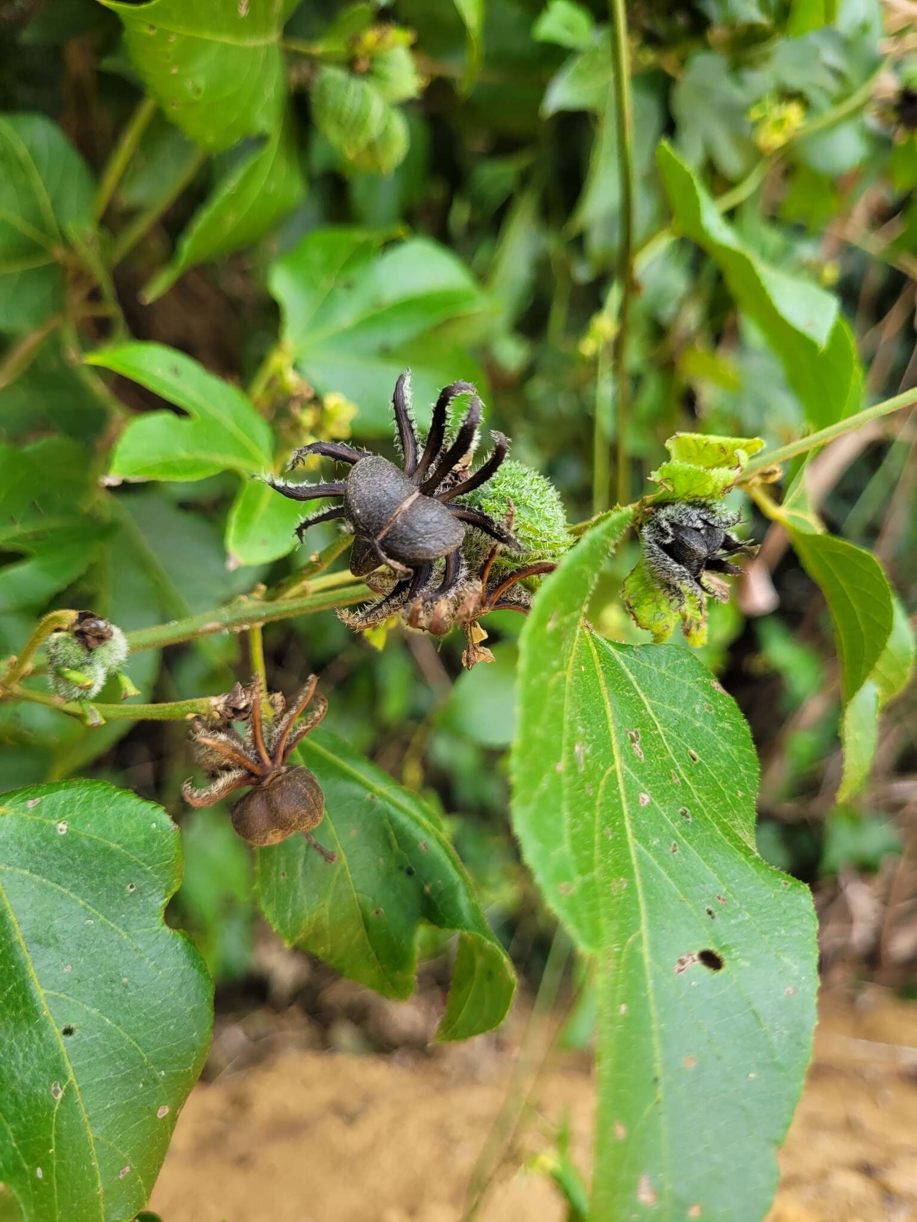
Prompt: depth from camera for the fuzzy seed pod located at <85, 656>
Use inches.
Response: ~3.7in

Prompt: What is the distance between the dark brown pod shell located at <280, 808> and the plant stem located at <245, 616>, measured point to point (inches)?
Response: ~0.7in

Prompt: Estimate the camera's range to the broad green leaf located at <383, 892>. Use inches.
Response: ~4.3in

